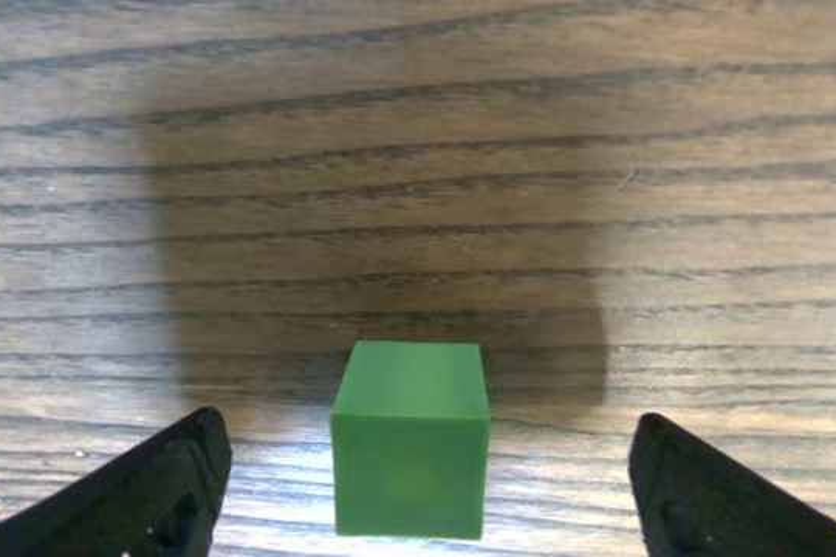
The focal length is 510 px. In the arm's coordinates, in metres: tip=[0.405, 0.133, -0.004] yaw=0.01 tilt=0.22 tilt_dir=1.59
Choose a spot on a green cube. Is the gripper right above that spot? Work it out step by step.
Green cube: at (409, 410)
Going straight down, the gripper lands at: (428, 439)
Offset right in the image ≈ -0.003 m
Offset up in the image ≈ 0.013 m
Image right, in the arm's axes = (cos(yaw), sin(yaw)) = (cos(0.01), sin(0.01)) = (1.000, 0.010)
Image up, in the arm's axes = (-sin(yaw), cos(yaw)) = (-0.010, 1.000)
Move = offset right · image right + offset up · image up = -0.003 · (1.000, 0.010) + 0.013 · (-0.010, 1.000) = (-0.003, 0.013) m
New position = tip + move = (0.405, 0.133) + (-0.003, 0.013) = (0.402, 0.146) m
Distance to move = √((-0.003)² + 0.013²) = 0.013 m
Lined up (within 0.02 m)? 0.013 < 0.02, so yes
